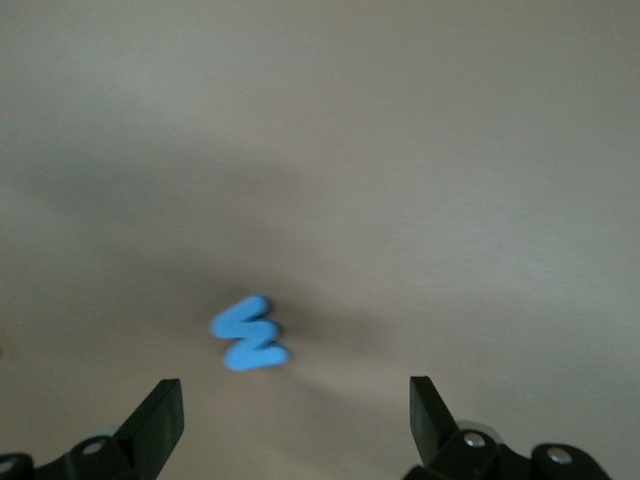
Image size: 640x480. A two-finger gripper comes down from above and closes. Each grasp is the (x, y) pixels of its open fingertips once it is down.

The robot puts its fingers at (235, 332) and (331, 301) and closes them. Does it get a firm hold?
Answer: No

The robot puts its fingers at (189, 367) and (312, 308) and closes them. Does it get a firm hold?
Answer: Yes

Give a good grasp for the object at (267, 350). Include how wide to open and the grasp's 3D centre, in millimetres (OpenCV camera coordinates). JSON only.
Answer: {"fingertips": [[204, 351], [293, 316]], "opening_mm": 54, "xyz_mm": [-40, 51, 213]}

